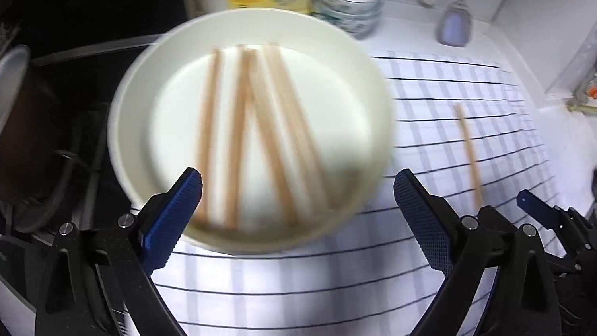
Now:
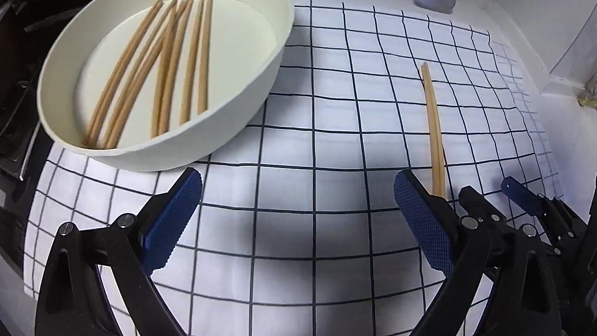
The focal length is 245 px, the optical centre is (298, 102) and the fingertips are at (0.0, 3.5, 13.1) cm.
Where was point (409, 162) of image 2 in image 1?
[458, 188]
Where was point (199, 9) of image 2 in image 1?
[270, 62]
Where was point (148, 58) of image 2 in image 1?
[235, 111]
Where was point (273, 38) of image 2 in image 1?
[350, 94]
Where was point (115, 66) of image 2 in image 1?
[199, 118]
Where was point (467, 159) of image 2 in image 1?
[494, 178]
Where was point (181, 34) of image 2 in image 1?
[265, 90]
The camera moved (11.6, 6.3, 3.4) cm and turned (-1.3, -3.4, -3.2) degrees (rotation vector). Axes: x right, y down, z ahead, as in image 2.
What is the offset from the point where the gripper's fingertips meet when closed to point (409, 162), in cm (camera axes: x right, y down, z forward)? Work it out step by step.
In image 1: (458, 188)
Lens distortion: too large to triangulate
Estimated depth ~ 21.6 cm
Right of the camera ~ 10.8 cm
Down from the camera ~ 5.9 cm
From the fingertips = (right, down, depth) - fingertips = (10.8, 5.9, 21.6) - (0.0, 3.5, 13.1) = (10.8, 2.4, 8.5) cm
Is that point where the fingertips would close? no
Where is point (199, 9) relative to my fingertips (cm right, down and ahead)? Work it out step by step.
In image 1: (270, 62)
Lens distortion: too large to triangulate
Estimated depth ~ 28.9 cm
Right of the camera ~ -13.2 cm
Down from the camera ~ -12.4 cm
From the fingertips = (right, down, depth) - fingertips = (-13.2, -12.4, 28.9) - (0.0, 3.5, 13.1) = (-13.2, -15.9, 15.8) cm
Is that point where the fingertips would close? no
